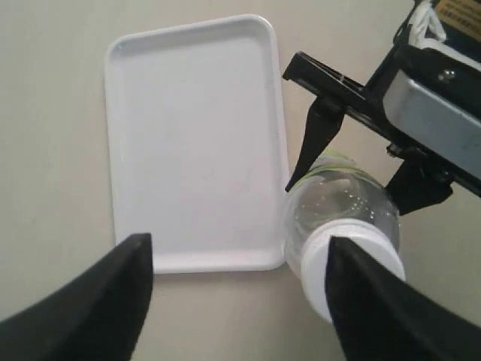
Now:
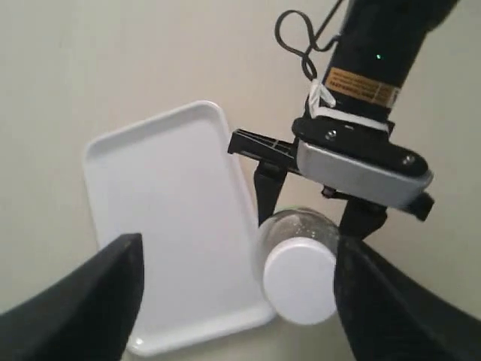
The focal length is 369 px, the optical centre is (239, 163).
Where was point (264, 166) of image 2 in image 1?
[323, 103]
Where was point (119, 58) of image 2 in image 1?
out of view
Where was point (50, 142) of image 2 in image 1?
[73, 28]
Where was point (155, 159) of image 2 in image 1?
[187, 73]
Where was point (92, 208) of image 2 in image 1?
[109, 112]
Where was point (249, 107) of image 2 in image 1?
[306, 34]
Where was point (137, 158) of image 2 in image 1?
[167, 67]
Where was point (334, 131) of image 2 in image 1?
[451, 72]
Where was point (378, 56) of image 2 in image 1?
out of view
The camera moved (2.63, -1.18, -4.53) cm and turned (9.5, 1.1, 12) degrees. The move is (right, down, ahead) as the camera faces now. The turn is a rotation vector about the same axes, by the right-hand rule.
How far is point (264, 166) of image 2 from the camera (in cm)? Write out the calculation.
Same point in image 1: (323, 103)
Lens distortion: small
Without the rotation = (323, 103) rotated by (-9.5, -1.1, -12) degrees = (307, 149)
Parallax in x = 307 - 264 = 43 px
Pixels from centre = 307 - 239 = 68 px
Depth = (focal length * move right - pixels from centre * move ahead) / parallax = (369 * 2.63 - 68 * (-4.53)) / 43 = (970.47 - (-308.04)) / 43 = 1278.51 / 43 = 29.7 cm
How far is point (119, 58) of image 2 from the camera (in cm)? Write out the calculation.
Same point in image 1: out of view, so can't triangulate
Depth ≈ 49.5 cm
